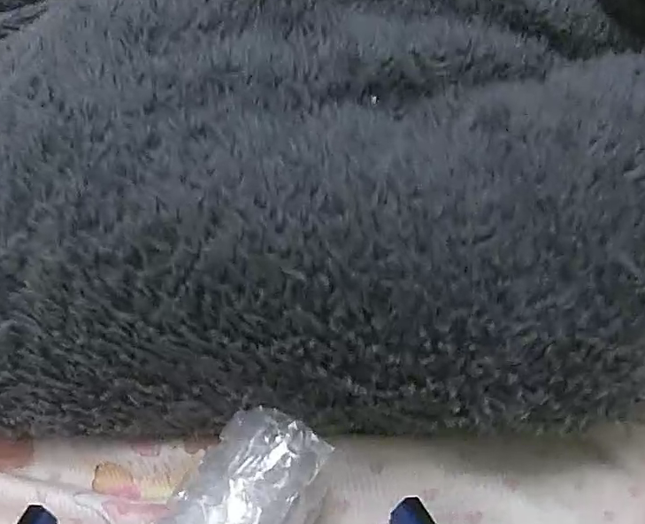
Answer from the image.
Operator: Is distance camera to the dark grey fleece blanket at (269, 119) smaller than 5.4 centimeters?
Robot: no
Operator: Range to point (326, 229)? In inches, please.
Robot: around 3.8 inches
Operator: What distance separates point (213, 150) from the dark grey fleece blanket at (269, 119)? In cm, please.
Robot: around 1.3 centimeters
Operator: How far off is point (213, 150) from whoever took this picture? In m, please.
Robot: around 0.104 meters
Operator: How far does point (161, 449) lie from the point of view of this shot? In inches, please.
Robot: around 5.4 inches
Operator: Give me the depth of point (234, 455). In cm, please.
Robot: around 10.4 centimeters
